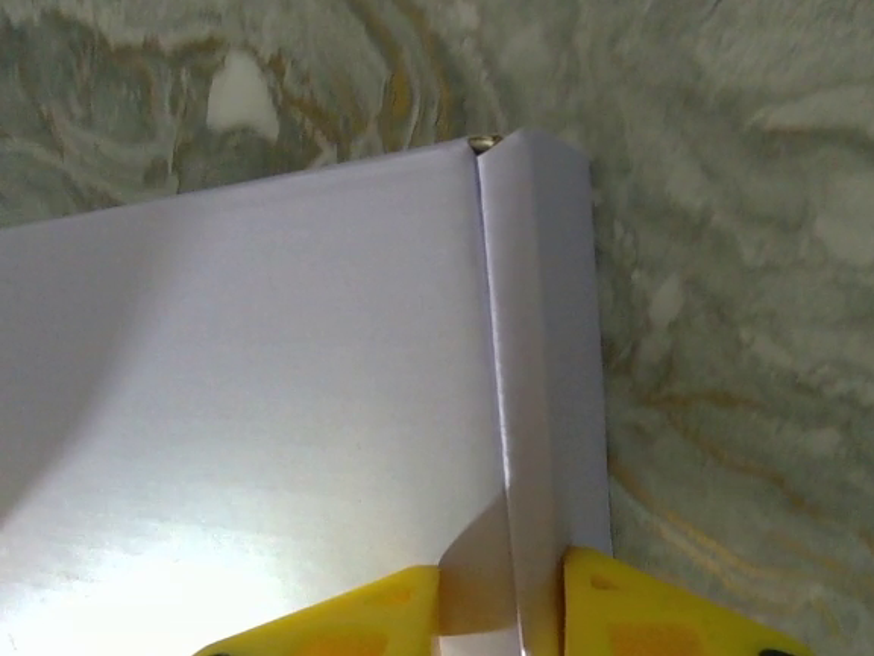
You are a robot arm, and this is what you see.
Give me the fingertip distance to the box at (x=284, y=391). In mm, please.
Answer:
47
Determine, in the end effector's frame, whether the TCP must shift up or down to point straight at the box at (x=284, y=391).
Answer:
up
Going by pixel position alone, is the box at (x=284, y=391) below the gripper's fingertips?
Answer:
no
